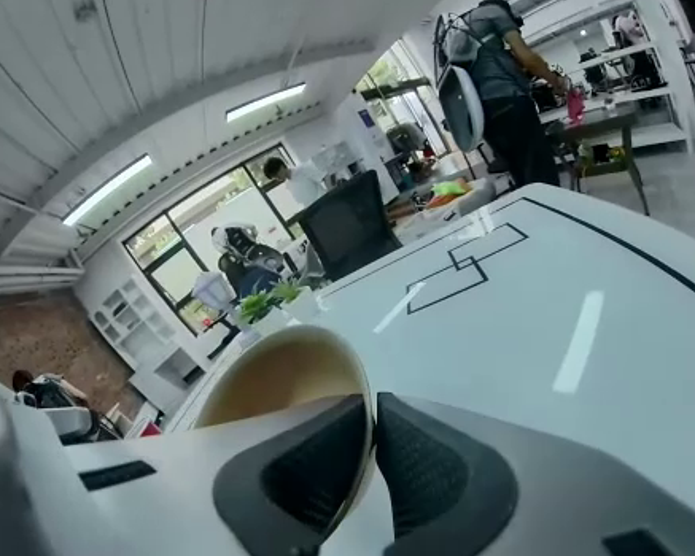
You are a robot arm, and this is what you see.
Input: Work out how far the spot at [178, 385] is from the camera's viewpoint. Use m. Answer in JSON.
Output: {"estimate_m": 3.277}
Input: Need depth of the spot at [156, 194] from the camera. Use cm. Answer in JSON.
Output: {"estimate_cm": 327.7}
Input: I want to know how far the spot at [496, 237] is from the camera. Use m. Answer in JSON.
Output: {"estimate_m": 0.279}
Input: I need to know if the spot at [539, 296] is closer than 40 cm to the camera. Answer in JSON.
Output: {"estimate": true}
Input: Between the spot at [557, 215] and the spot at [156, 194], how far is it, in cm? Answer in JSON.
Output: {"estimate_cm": 470.7}
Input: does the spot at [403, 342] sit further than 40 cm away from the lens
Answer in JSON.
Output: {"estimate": false}
